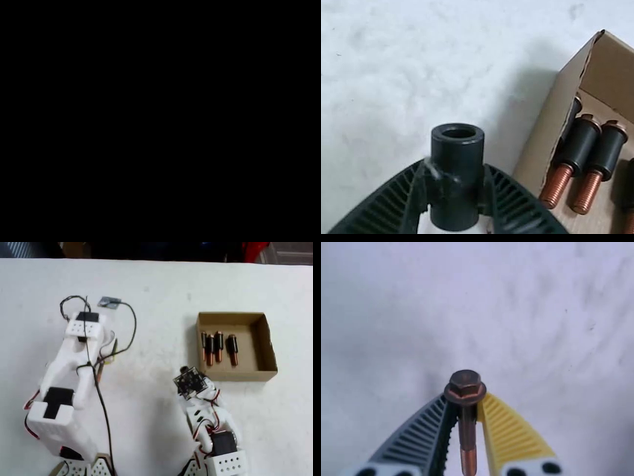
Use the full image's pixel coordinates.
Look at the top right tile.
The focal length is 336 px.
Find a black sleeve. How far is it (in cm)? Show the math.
Position in the image: (456, 159)
Endpoints: (455, 123), (455, 231)
Size in the image = 231 − 123 = 108 px
True size ≈ 4.2 cm
Depth = focal length × true size ÷ size in the image = 336 × 4.2 ÷ 108 = 13.1 cm
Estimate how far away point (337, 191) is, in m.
0.164
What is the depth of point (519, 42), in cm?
25.8
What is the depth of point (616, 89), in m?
0.238
